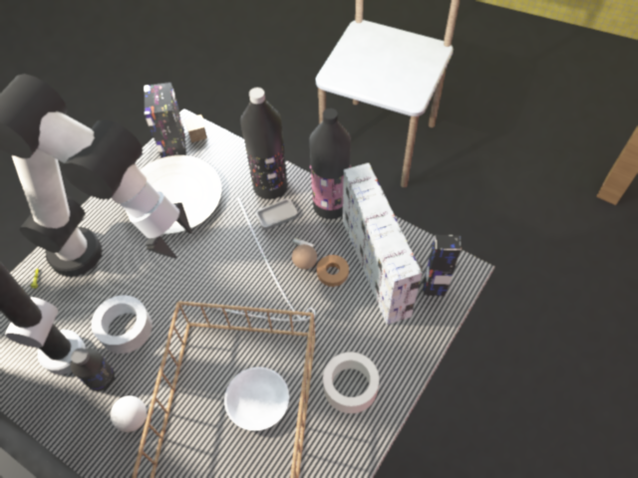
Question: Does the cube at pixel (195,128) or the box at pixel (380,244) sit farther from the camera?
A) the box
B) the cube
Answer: B)

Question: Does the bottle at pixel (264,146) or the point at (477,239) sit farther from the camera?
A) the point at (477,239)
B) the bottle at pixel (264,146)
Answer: A)

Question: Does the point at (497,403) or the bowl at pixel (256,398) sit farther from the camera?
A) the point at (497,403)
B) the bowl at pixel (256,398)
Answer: A)

